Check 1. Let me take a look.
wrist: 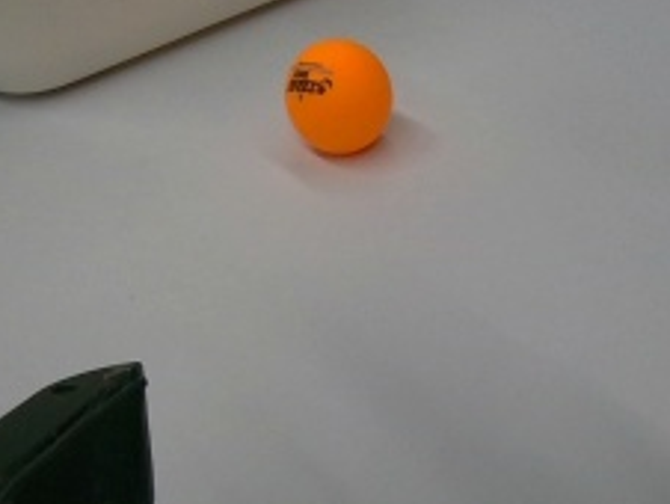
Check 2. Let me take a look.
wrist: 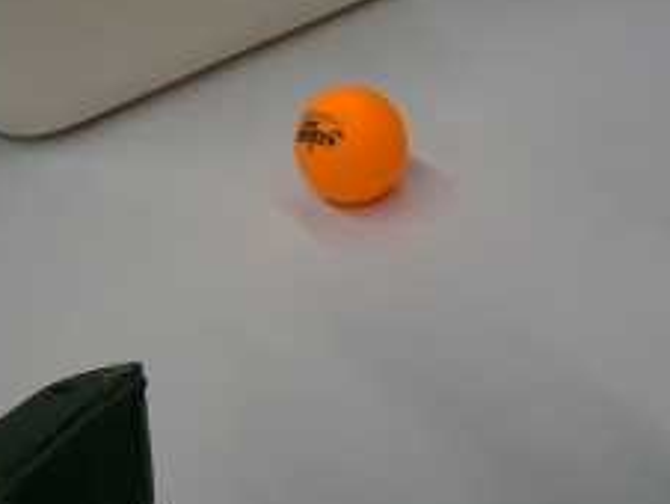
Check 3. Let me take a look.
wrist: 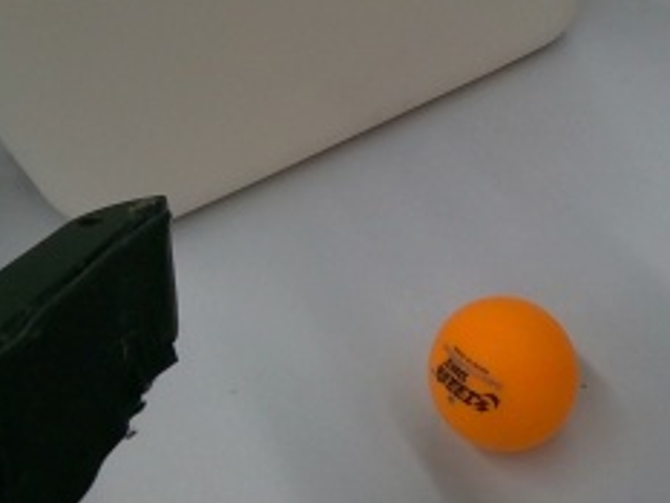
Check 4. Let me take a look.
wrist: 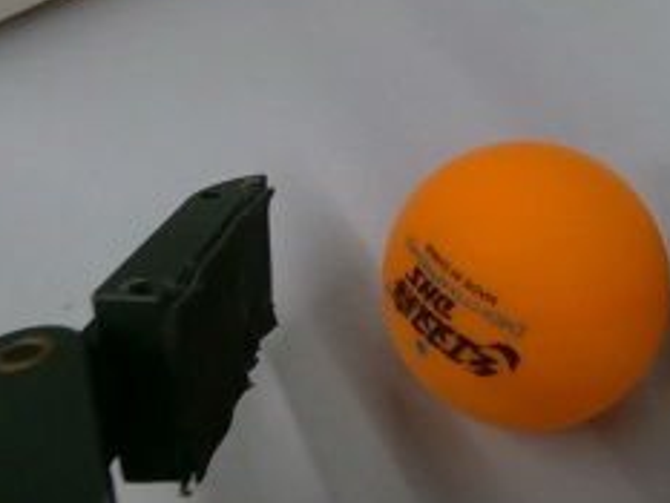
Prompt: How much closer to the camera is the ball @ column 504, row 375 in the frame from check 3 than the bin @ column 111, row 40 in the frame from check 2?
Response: 0.113 metres

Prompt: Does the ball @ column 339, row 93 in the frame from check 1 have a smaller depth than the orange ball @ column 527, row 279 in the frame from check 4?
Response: No

